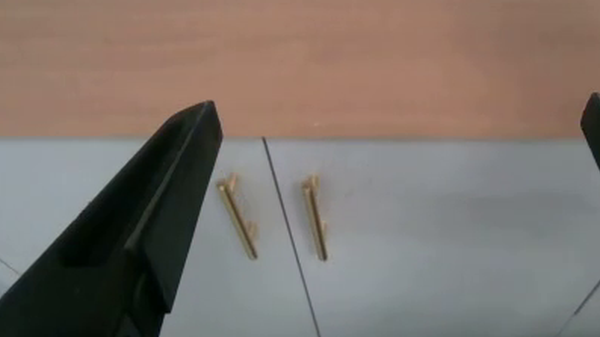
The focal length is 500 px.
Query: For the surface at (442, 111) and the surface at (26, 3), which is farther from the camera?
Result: It's the surface at (26, 3).
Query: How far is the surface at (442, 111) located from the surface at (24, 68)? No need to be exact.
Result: They're about 39 cm apart.
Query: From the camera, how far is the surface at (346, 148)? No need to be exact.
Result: Depth: 43 cm.
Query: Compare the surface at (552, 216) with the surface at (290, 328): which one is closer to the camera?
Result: the surface at (552, 216)
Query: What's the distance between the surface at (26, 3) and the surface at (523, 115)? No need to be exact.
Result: About 52 cm, straight-line.
